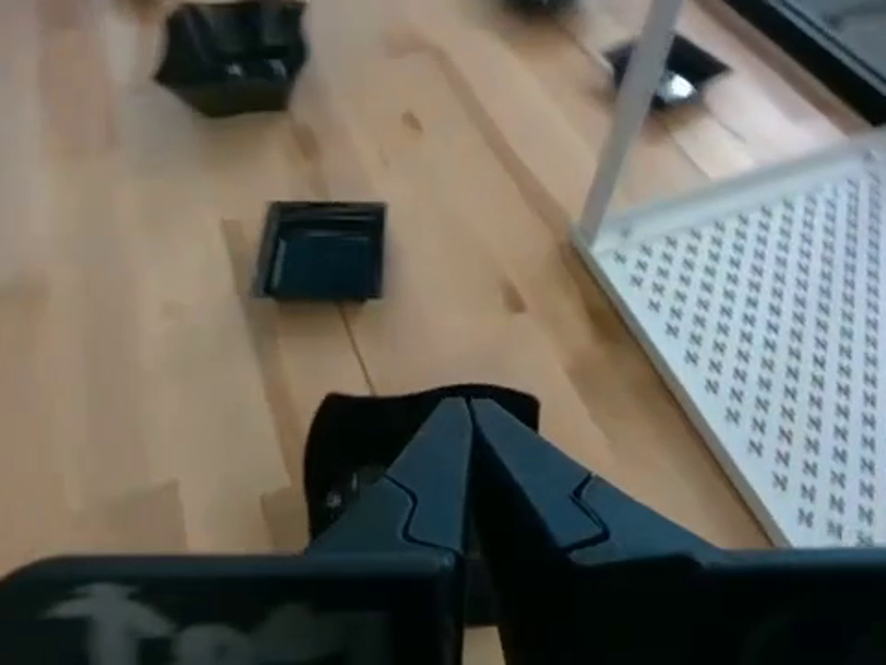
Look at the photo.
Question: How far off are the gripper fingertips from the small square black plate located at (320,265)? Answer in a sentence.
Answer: The small square black plate located at (320,265) is 20.3 cm away.

